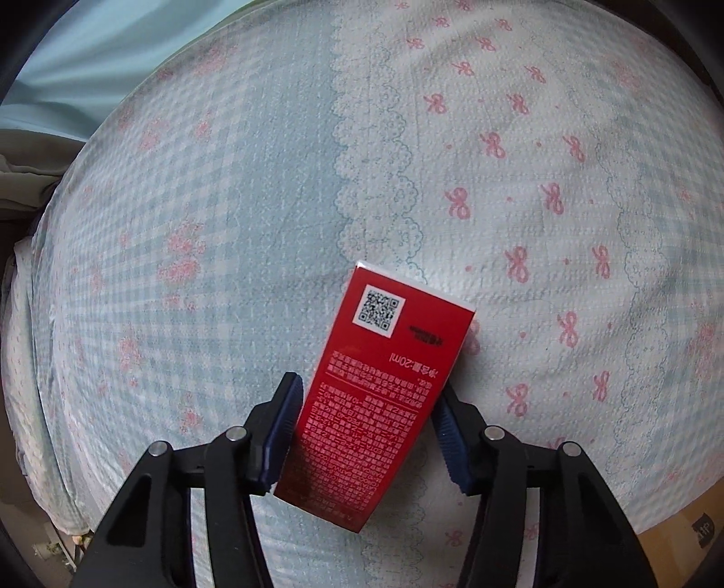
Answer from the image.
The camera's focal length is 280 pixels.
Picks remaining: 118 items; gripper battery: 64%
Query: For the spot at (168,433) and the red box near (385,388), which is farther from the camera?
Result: the spot at (168,433)
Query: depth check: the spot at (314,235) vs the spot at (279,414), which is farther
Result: the spot at (314,235)
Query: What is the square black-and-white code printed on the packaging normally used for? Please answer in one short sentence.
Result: It is normally scanned with a device to open a link or retrieve information.
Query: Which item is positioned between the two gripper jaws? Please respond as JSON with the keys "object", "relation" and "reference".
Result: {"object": "box", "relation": "between", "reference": "gripper jaws"}
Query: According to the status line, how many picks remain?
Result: 118 items
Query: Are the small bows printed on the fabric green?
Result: No, they are pink.
